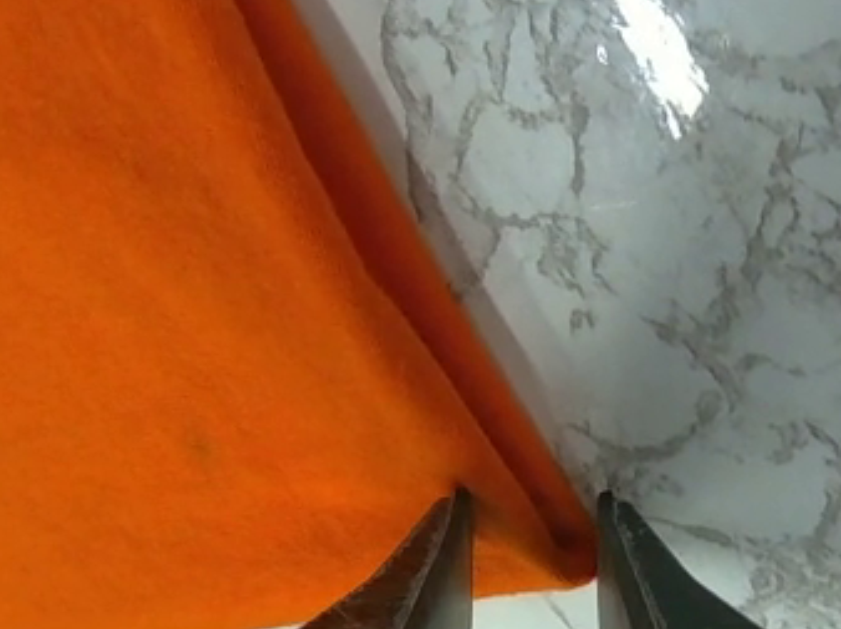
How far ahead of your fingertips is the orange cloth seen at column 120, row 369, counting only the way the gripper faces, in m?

around 0.023 m

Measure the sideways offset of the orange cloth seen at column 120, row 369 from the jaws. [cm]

left 6.7 cm

